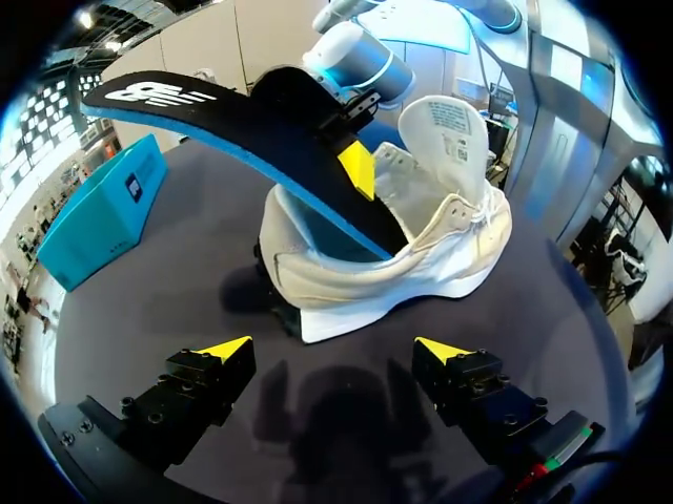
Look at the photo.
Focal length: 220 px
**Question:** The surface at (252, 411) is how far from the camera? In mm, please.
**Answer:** 142

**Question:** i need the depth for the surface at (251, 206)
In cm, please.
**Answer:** 31.5

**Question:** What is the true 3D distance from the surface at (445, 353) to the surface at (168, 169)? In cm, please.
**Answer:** 74.7

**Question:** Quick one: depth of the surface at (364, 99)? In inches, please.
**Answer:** 6.6

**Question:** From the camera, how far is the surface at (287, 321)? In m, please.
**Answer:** 0.192

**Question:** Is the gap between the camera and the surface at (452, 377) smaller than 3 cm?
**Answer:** no

